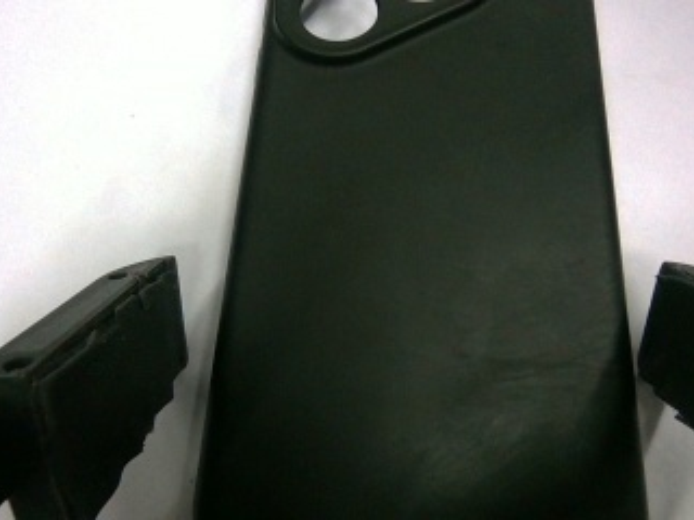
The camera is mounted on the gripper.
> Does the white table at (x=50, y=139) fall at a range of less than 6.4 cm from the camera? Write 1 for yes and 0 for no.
0
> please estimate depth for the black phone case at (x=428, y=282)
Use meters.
0.090 m from the camera.
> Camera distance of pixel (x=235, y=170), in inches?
Close to 4.4 in.
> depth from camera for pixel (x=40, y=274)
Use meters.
0.106 m.
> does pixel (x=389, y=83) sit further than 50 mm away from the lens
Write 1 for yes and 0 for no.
1
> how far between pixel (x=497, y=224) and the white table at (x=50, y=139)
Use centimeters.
It comes to 10.6 cm.
